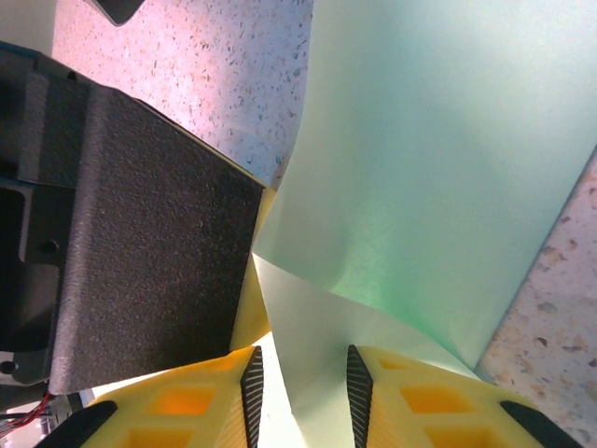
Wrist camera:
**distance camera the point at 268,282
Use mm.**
87 millimeters

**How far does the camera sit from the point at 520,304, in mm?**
89 millimeters

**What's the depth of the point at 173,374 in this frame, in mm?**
73 millimeters

